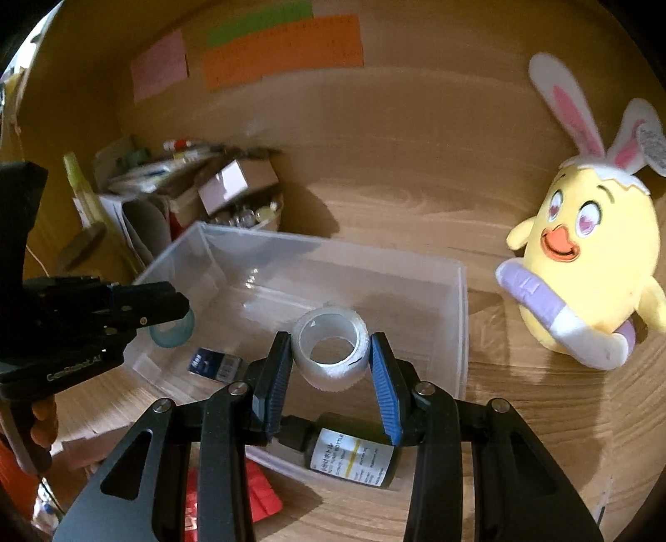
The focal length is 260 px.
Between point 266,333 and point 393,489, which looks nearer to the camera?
point 393,489

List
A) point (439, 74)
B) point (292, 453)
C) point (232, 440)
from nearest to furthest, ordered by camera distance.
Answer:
point (232, 440) → point (292, 453) → point (439, 74)

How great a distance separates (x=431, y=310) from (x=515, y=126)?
208 mm

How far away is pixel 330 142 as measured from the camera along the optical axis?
0.859ft

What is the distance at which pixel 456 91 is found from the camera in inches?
6.99

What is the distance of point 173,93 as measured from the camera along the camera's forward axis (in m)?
0.252

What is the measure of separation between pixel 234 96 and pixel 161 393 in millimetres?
342

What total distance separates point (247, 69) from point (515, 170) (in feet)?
1.064

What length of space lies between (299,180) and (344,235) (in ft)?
0.308

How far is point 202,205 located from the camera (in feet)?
0.957

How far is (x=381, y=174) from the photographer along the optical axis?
270 millimetres

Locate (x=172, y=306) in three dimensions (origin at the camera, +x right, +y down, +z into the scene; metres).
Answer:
(-0.105, 0.020, 0.150)

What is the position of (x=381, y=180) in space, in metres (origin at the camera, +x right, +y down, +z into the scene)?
(0.060, -0.110, 0.274)

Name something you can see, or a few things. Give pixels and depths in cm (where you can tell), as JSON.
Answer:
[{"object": "yellow bunny-eared plush", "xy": [590, 267]}, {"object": "white tape roll", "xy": [330, 348]}, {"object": "dark bottle", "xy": [354, 452], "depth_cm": 11.5}, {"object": "small blue packet", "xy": [215, 364], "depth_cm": 19.6}]

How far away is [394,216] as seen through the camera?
29.8cm

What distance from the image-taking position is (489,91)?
162 mm

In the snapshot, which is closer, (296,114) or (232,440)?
(232,440)

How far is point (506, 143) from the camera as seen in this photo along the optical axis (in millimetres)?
190
